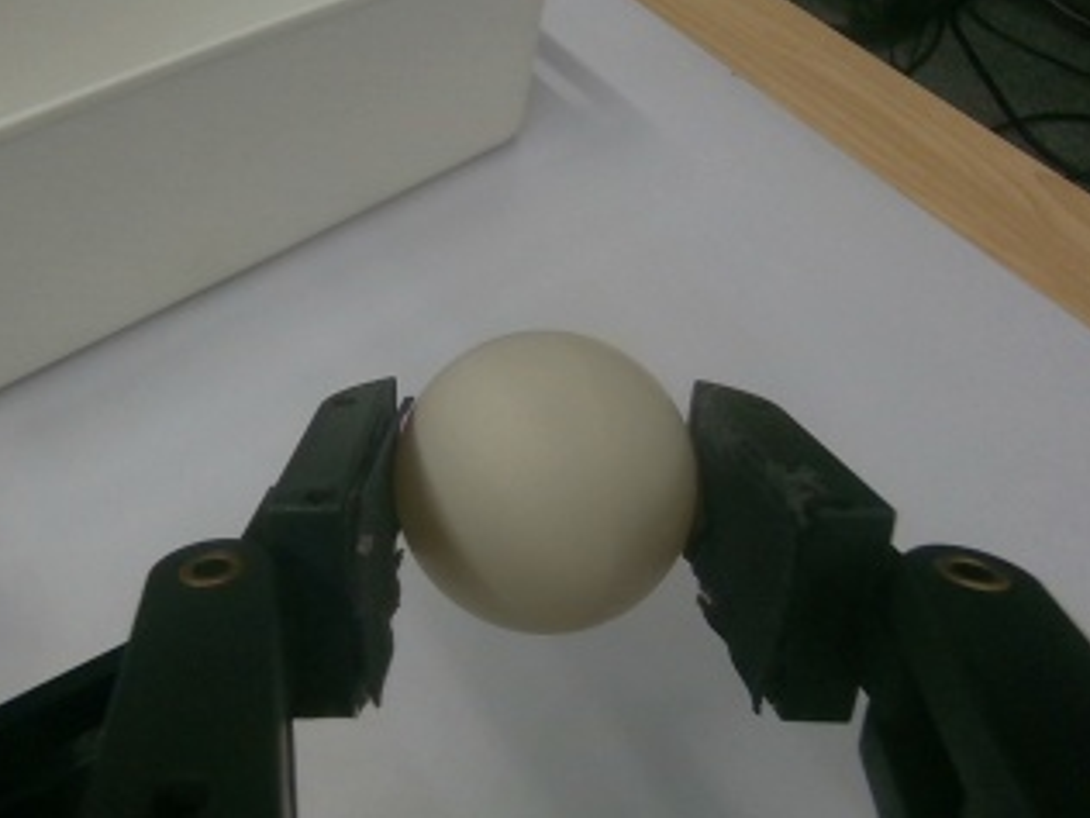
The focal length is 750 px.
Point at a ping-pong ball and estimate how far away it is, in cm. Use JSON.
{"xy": [539, 484], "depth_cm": 8.9}
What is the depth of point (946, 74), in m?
1.379
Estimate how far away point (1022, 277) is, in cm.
32.1
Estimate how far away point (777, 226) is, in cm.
30.7
